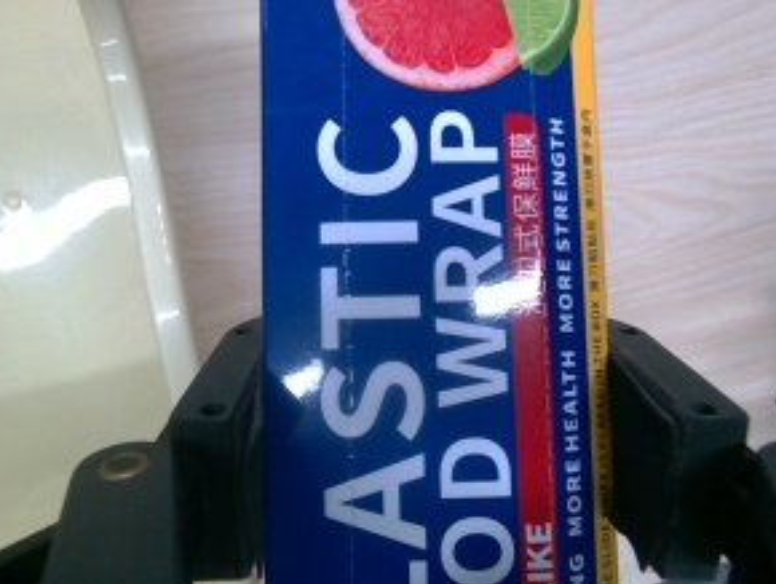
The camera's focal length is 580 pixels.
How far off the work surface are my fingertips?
The fingertips are 21.4 cm off the work surface.
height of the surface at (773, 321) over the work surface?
Relative to the work surface, the height of the surface at (773, 321) is 0.0 cm.
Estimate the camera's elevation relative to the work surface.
The camera is 32.1 cm above the work surface.
